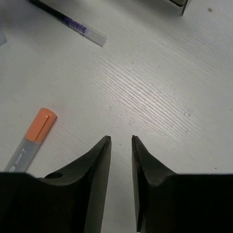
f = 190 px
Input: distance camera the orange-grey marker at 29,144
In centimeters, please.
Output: 26.0 cm
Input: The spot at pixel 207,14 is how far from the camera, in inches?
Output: 10.8 in
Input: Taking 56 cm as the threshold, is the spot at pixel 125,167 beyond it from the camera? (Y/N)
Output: N
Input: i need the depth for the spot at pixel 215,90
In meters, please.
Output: 0.259 m
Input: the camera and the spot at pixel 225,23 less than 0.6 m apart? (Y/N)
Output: Y
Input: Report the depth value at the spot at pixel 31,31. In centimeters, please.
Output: 29.4 cm
